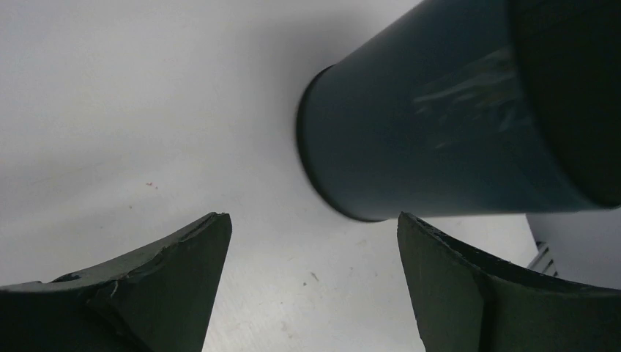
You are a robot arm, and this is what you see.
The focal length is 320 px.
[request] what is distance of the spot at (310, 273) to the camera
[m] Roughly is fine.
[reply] 0.40
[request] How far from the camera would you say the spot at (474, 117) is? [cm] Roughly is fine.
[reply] 23
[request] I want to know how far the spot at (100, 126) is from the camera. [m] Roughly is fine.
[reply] 0.31
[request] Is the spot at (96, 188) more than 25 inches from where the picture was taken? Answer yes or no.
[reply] no
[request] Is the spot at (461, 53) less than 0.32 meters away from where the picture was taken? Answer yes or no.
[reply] yes
